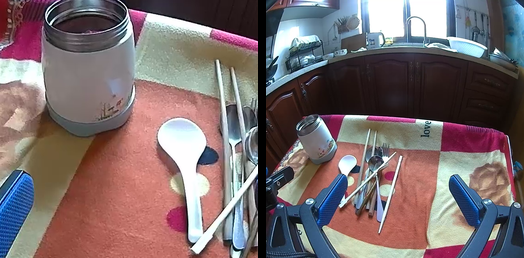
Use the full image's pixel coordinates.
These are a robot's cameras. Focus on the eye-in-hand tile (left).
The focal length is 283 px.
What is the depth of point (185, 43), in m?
0.386
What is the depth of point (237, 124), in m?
0.335
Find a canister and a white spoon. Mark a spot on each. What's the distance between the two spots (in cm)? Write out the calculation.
Canister: at (89, 64), depth ~ 24.9 cm
White spoon: at (183, 154), depth ~ 30.1 cm
Offset across the image ~ 12.9 cm
Depth offset = 30.1 - 24.9 = 5.2 cm
Straight-line distance = sqrt(offset across the image**2 + depth offset**2) = sqrt(12.9**2 + 5.2**2) = 13.9 cm
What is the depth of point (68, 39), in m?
0.235
